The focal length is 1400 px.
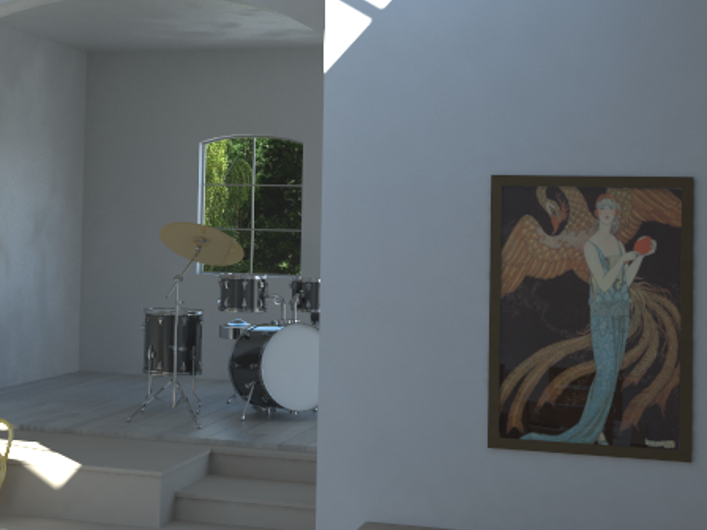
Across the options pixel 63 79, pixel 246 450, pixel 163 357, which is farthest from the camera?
pixel 63 79

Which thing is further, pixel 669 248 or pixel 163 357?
pixel 163 357

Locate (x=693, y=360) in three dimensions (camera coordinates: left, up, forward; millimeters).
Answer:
(-1238, -343, 5380)

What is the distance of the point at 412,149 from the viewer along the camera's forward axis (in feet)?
18.3

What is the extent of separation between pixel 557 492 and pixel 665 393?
1.80ft

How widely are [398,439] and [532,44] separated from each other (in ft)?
5.32

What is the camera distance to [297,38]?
11612mm

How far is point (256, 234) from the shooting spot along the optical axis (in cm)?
1249

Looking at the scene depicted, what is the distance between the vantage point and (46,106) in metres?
11.9

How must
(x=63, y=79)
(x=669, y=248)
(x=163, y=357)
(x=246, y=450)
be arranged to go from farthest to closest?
(x=63, y=79)
(x=163, y=357)
(x=246, y=450)
(x=669, y=248)

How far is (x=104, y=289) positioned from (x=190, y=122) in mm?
1724

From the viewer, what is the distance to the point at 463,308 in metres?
5.55

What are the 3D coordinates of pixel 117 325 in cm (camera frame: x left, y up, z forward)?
(214, -56, 1267)

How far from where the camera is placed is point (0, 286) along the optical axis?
11.1 meters

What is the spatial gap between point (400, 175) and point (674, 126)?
1041 millimetres

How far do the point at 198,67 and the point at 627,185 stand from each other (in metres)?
7.60

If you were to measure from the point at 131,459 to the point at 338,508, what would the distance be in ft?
9.49

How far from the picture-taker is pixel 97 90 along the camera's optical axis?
1267cm

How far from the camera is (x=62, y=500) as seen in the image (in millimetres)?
8043

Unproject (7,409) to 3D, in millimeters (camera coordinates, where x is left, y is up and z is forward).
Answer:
(2490, -1048, 9968)

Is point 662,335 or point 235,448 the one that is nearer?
point 662,335

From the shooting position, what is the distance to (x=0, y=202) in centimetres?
1105

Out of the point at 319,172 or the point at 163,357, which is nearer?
the point at 163,357
